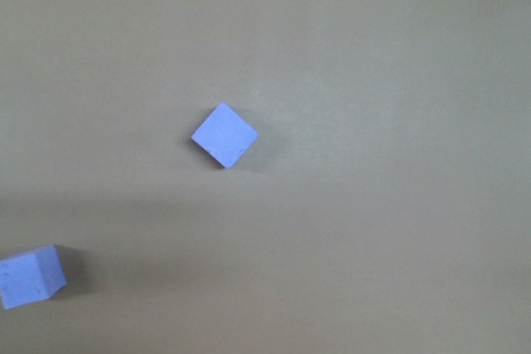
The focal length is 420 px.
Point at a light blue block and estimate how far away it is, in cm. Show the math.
Position in the image: (223, 134)
Opposite edges: (206, 119), (243, 151)
Apparent span = √((243 − 206)² + (151 − 119)²) = 49 px
Actual span ≈ 6.1 cm
Depth = focal length × actual span / apparent span = 420 × 6.1 / 49 = 52.3 cm
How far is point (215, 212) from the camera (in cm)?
58.2
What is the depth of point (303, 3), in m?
0.54
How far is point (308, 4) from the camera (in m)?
0.54
